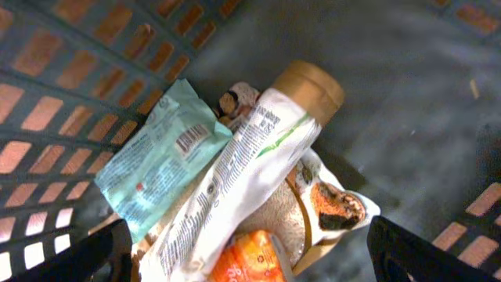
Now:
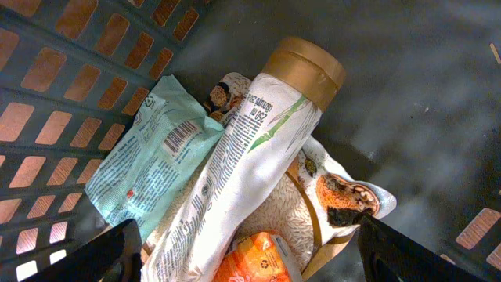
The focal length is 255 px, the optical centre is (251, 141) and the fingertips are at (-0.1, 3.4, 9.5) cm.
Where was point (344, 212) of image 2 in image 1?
[333, 218]
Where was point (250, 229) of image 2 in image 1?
[247, 227]
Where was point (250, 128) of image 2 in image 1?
[259, 137]
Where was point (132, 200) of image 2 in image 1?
[141, 193]
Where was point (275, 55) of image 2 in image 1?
[284, 74]
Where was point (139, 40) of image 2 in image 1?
[161, 47]
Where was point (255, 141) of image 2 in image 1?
[262, 150]
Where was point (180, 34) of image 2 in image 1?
[197, 44]
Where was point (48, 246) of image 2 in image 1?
[54, 230]
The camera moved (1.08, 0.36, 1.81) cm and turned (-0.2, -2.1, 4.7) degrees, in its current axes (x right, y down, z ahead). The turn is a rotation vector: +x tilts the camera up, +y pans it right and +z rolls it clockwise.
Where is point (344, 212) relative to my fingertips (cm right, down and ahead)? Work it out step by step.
Match in image 1: (333, 218)
Lens distortion: small
With the camera's turn undone = (333, 218) rotated by (0.2, 2.1, -4.7) degrees = (349, 211)
Parallax in x = 349 - 344 = 5 px, too small to triangulate
Depth by eye: about 16.2 cm
Right of the camera = (x - centre x) * depth / focal length = (344 - 251) * 16.2 / 255 = 5.9 cm
Down from the camera = (y - centre y) * depth / focal length = (212 - 141) * 16.2 / 255 = 4.5 cm
From the fingertips = (right, down, depth) - fingertips = (5.9, 4.5, 16.2) - (-0.1, 3.4, 9.5) = (6.0, 1.1, 6.7) cm
Between the fingers? no
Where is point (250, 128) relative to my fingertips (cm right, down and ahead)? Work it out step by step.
Match in image 1: (259, 137)
Lens distortion: small
With the camera's turn undone = (259, 137) rotated by (0.2, 2.1, -4.7) degrees = (268, 135)
Parallax in x = 268 - 250 = 18 px
Pixels from centre = 268 - 251 = 17 px
Depth = (focal length * move right - pixels from centre * move ahead) / parallax = (255 * 1.08 - 17 * 1.81) / 18 = (275.4 - 30.77) / 18 = 244.63 / 18 = 13.6 cm
Right of the camera = (x - centre x) * depth / focal length = (250 - 251) * 13.6 / 255 = -0.1 cm
Down from the camera = (y - centre y) * depth / focal length = (128 - 141) * 13.6 / 255 = -0.7 cm
From the fingertips = (right, down, depth) - fingertips = (-0.1, -0.7, 13.6) - (-0.1, 3.4, 9.5) = (0.0, -4.1, 4.1) cm
Between the fingers? no
